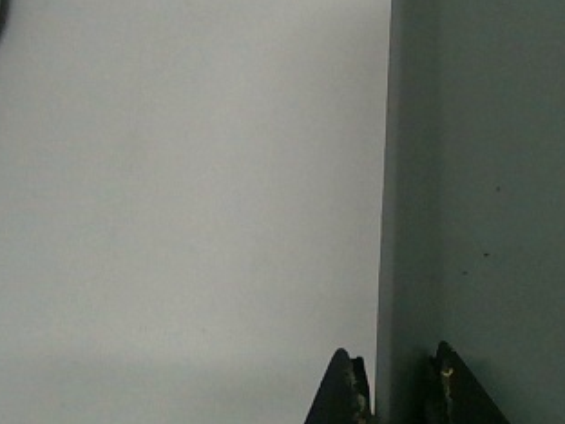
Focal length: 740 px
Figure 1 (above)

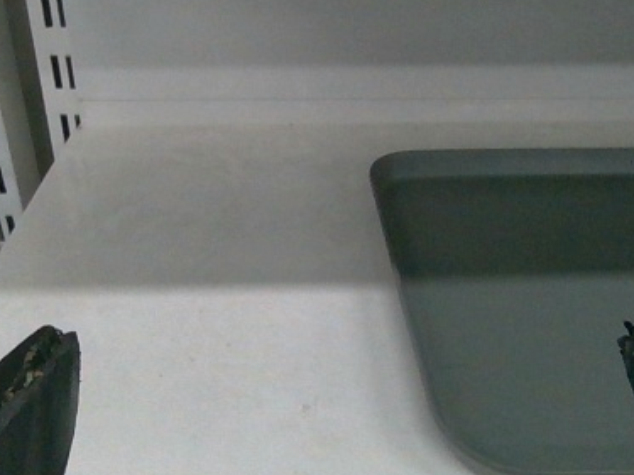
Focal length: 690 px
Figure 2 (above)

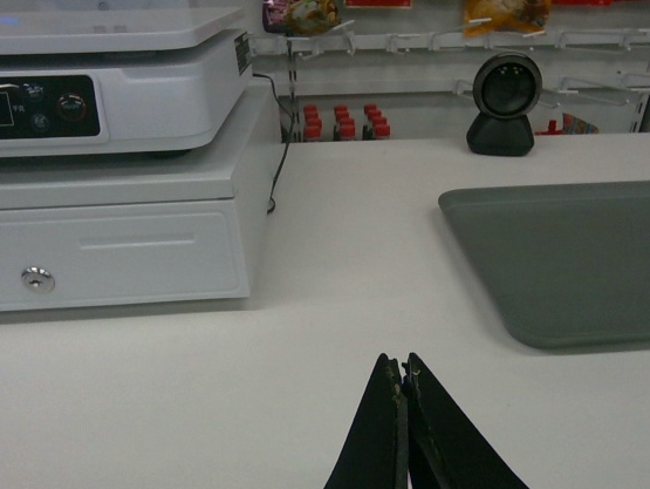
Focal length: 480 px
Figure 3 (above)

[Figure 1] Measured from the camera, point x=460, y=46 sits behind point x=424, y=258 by 2.3 cm.
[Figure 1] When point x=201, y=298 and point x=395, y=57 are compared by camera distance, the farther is point x=201, y=298.
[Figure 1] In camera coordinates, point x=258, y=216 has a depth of 20.0 cm.
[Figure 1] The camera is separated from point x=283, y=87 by 22.3 cm.
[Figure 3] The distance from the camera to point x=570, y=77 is 114.7 cm.
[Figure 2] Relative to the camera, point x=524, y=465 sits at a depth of 27.0 cm.
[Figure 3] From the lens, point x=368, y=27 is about 110.0 cm away.
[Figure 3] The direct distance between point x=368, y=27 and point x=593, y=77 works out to 57.5 cm.
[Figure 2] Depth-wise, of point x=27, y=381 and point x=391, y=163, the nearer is point x=27, y=381.
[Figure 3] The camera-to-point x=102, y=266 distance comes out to 34.7 cm.
